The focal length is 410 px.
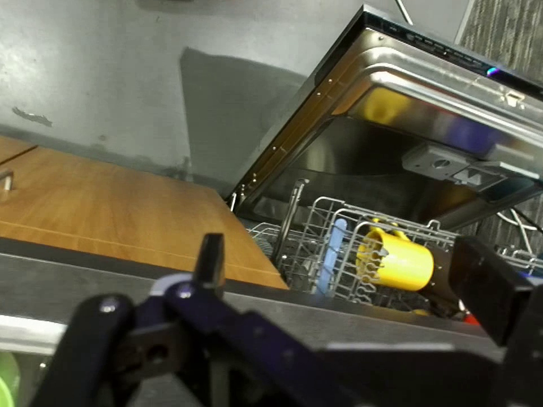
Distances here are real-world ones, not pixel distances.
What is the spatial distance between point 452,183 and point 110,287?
2.368ft

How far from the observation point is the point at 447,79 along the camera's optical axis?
0.618 m

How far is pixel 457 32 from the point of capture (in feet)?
4.545

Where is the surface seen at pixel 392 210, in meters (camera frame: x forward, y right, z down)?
(1.033, 0.298, 0.017)

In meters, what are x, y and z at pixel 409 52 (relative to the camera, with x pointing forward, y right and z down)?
(0.593, 0.196, -0.215)

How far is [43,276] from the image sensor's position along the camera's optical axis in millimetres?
369

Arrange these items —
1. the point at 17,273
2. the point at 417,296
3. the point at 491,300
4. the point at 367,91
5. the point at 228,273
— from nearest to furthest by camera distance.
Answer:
the point at 491,300 → the point at 17,273 → the point at 228,273 → the point at 367,91 → the point at 417,296

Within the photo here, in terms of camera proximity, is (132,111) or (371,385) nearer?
(371,385)

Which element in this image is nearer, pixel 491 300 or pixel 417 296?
pixel 491 300

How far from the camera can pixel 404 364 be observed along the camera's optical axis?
0.092m

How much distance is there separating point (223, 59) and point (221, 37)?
59mm

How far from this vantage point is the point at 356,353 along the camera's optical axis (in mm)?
94

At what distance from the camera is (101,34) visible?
1076 mm

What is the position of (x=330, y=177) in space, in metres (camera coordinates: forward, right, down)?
(0.892, 0.125, -0.057)

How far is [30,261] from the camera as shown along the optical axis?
36.5cm

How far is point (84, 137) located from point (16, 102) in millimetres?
181

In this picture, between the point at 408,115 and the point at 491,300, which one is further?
the point at 408,115

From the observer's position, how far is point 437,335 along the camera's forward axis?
499 mm

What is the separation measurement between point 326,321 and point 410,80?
1.216 ft

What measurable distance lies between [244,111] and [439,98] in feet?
2.312

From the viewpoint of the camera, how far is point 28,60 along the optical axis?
1.044 m

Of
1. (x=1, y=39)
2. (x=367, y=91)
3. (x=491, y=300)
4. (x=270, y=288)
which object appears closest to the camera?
(x=491, y=300)

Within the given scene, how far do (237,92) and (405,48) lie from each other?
2.291 ft
